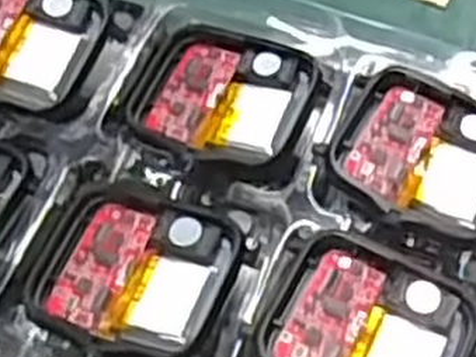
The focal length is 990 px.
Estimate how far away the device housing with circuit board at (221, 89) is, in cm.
25.0
